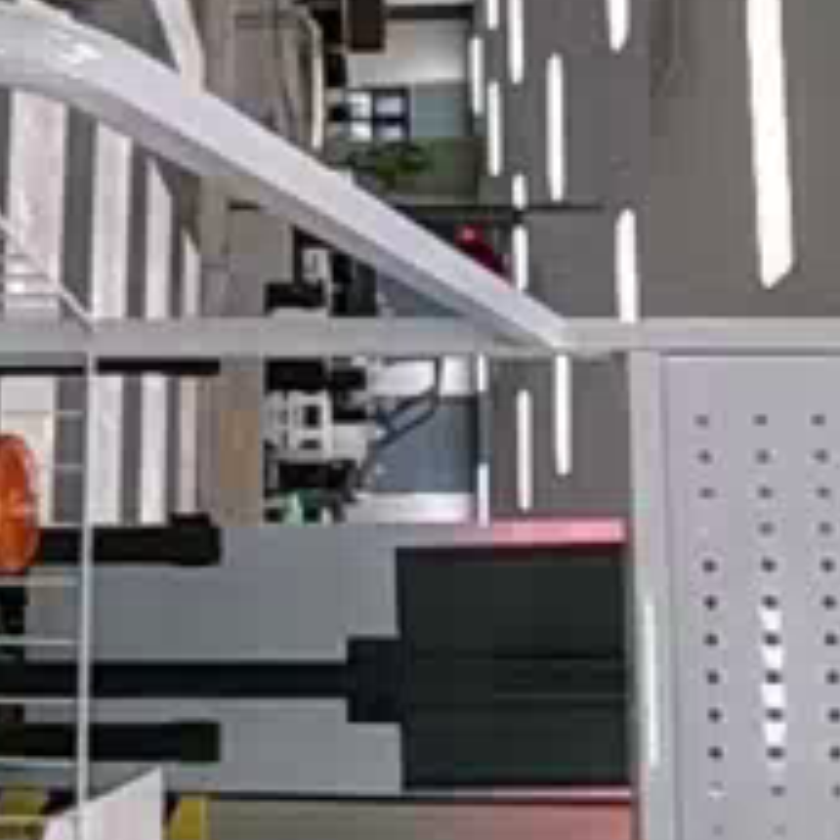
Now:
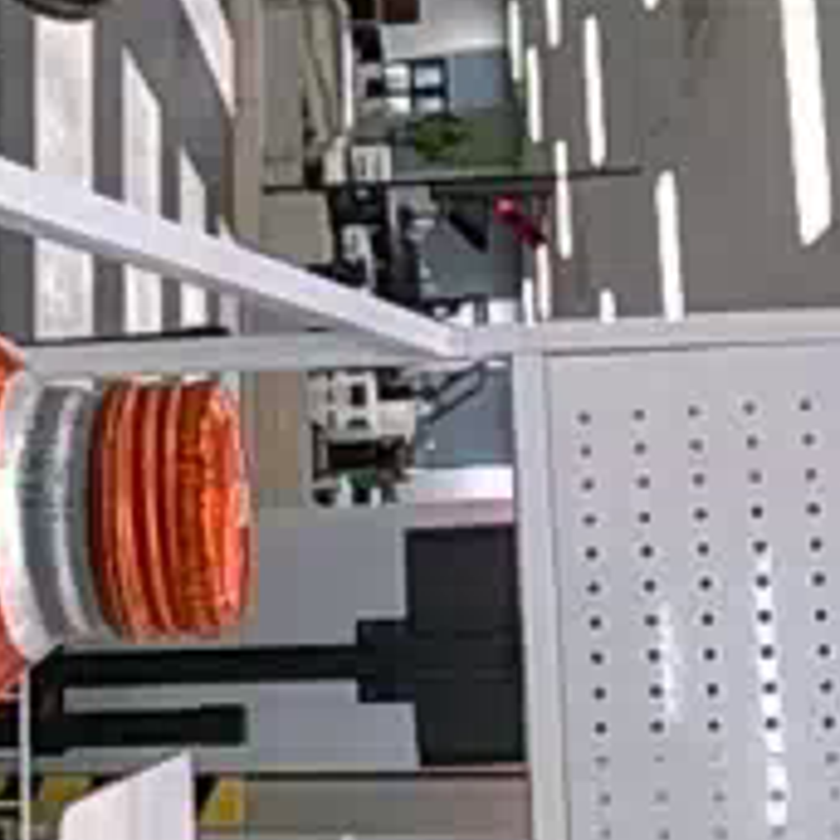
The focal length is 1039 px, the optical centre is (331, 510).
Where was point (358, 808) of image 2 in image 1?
[325, 831]
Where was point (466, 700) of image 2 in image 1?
[461, 723]
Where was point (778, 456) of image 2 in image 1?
out of view
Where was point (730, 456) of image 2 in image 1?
out of view
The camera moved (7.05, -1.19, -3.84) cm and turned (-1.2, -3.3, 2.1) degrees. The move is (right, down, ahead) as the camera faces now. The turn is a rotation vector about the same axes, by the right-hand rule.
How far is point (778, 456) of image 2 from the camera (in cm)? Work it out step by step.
Same point in image 1: out of view, so can't triangulate
Depth ~ 47.7 cm
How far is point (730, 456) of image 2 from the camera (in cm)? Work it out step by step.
Same point in image 1: out of view, so can't triangulate
Depth ~ 47.9 cm
